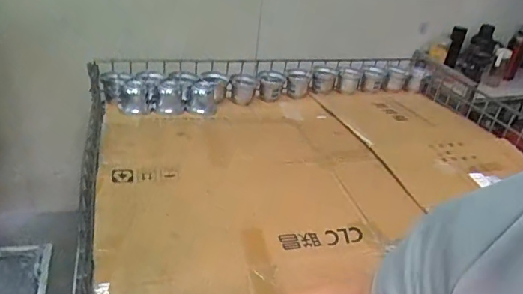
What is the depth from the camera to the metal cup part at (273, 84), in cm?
141.3
